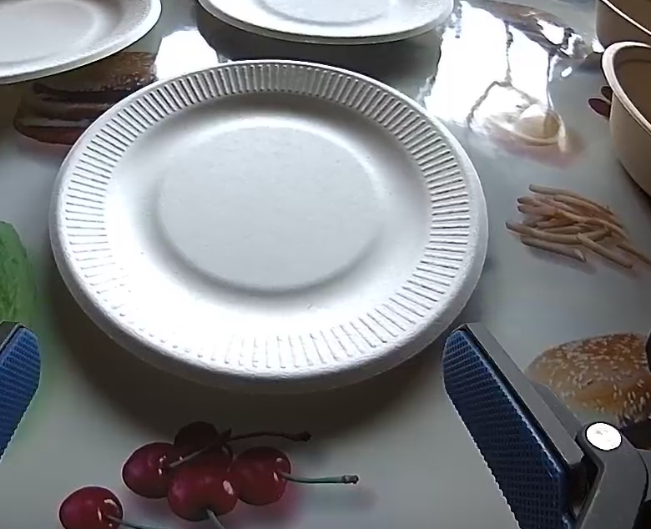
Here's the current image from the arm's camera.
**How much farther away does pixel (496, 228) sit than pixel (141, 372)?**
56 mm

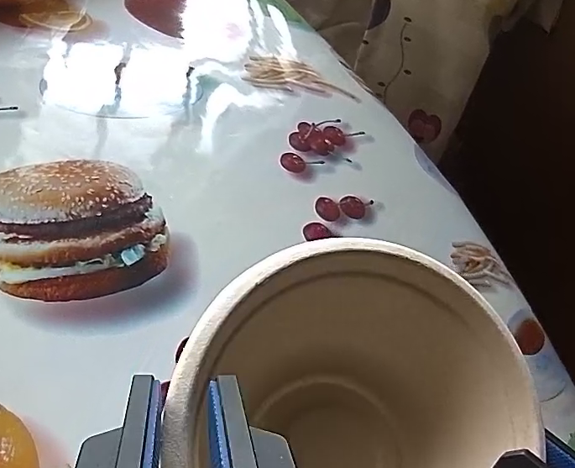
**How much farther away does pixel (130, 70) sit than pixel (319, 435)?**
145 mm

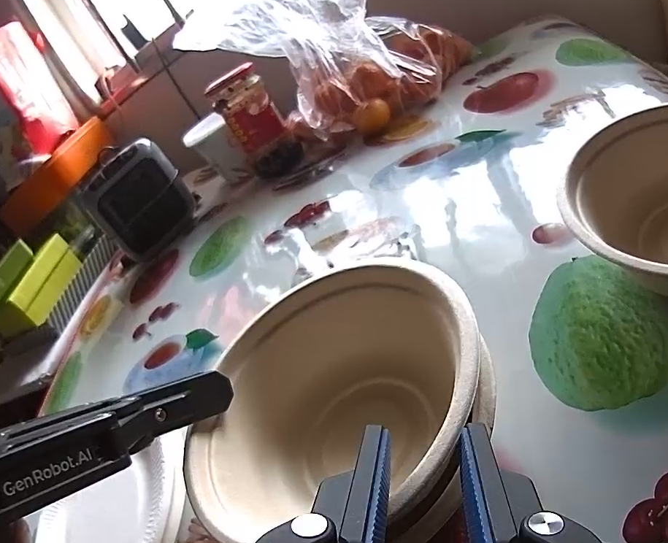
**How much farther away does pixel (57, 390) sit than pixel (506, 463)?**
312 mm

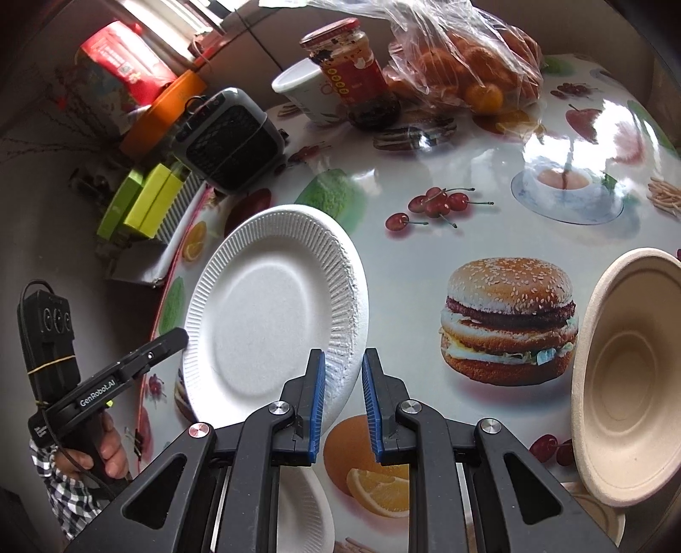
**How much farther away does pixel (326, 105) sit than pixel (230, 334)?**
89 mm

